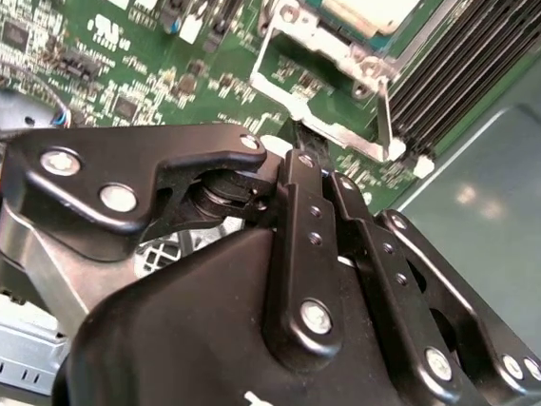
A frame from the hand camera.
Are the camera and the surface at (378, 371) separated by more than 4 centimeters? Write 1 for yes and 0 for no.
1
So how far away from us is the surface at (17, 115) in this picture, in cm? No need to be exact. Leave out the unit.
22
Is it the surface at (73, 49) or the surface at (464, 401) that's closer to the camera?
surface at (464, 401)
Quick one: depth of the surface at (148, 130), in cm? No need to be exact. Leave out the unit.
10
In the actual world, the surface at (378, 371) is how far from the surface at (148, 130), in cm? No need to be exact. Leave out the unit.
8
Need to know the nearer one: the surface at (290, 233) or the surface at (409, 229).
surface at (290, 233)
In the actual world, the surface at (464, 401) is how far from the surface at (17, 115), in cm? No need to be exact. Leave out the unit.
26
